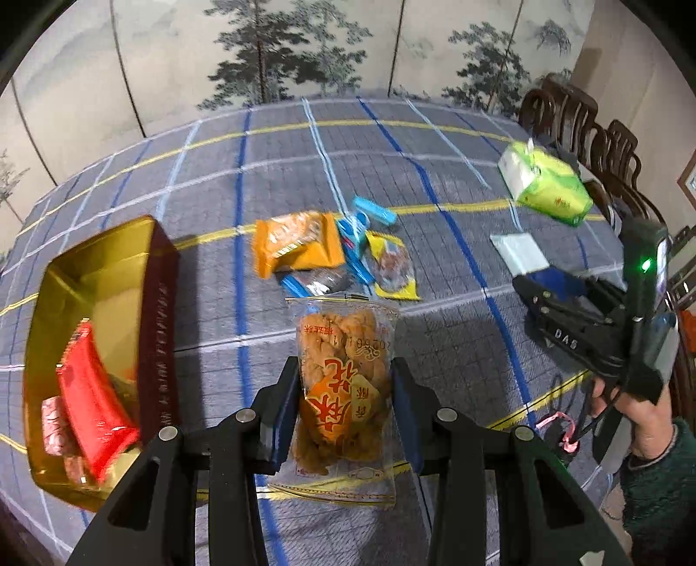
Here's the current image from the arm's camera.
Q: depth from camera for pixel (367, 338)
In cm, please. Round it.
A: That's 11 centimetres.
Q: Find the distance between pixel (484, 410) and the camera. In cm, please. Round it.
A: Approximately 17 centimetres.
Q: Distance of pixel (328, 387) relative to pixel (367, 338)? In cm, please. Round it.
A: Somewhere around 3 centimetres.
Q: Distance of pixel (391, 511) from the lens? In cm, please. Round it.
A: It's roughly 13 centimetres from the lens.
